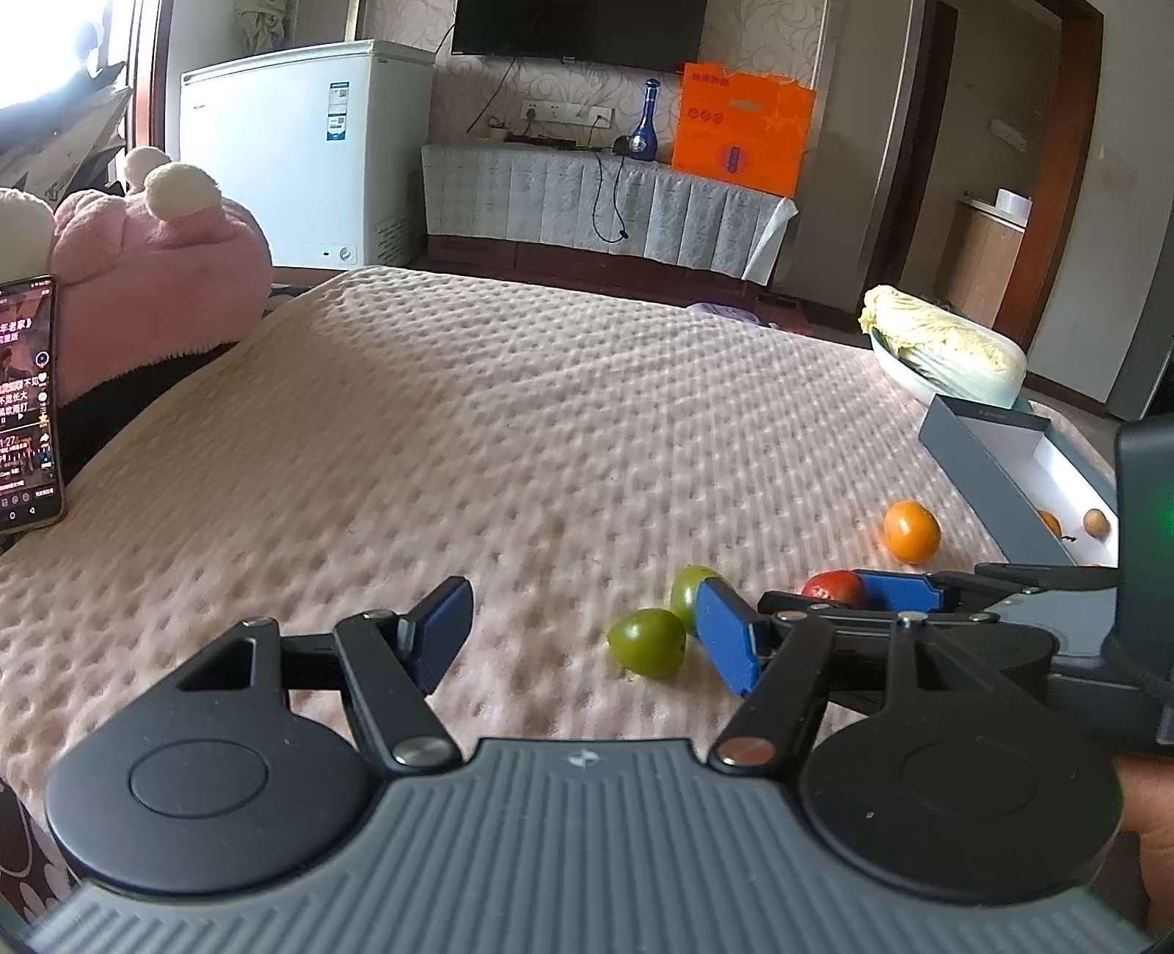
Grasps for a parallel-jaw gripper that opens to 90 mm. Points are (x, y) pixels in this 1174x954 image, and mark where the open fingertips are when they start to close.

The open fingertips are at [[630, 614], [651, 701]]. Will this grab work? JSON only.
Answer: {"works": true}

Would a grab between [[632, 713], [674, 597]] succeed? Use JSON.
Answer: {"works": false, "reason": "blocked"}

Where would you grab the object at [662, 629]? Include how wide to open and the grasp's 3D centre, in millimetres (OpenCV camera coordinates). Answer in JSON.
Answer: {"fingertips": [[564, 607], [729, 697]], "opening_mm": 76, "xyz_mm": [24, 76, 206]}

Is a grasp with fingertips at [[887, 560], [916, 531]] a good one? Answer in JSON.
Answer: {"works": true}

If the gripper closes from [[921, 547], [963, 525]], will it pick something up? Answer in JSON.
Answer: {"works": false, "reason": "finger_hits_object"}

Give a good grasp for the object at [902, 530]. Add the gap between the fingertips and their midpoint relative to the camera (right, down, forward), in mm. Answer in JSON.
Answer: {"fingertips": [[863, 506], [945, 583]], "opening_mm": 72, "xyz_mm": [186, 49, 278]}

